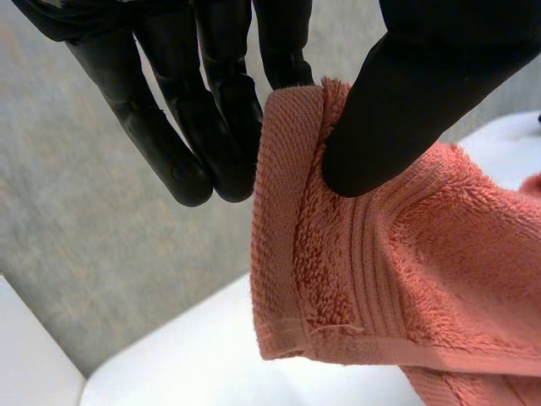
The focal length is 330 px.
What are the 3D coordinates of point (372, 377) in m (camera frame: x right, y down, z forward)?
(0.111, 0.189, 0.361)

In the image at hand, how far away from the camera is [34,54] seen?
0.56 metres

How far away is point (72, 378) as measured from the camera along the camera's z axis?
0.60m

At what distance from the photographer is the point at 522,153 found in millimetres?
664

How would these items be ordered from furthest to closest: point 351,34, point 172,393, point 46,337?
point 351,34 > point 46,337 > point 172,393

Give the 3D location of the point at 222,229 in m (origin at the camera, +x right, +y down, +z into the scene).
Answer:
(-0.105, 0.051, 0.718)

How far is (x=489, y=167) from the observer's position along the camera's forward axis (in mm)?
673

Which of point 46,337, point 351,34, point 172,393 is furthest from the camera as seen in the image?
point 351,34

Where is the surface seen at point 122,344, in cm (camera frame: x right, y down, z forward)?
(-30.8, 28.7, 67.9)

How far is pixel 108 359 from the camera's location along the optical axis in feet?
2.20

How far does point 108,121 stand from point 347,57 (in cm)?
55.2

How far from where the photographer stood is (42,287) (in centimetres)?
61.7

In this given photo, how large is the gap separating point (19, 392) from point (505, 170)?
0.90m

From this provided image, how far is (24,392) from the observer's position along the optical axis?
0.49 metres

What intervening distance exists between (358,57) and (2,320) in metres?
0.88

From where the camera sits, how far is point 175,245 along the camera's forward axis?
68.8cm

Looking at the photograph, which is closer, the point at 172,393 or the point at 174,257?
the point at 172,393

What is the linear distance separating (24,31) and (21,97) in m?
0.11

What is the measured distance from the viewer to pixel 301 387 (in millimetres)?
386

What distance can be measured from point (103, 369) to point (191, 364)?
9.82 inches

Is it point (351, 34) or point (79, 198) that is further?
point (351, 34)

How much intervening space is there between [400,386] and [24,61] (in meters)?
0.73

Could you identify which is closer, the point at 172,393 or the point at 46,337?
the point at 172,393
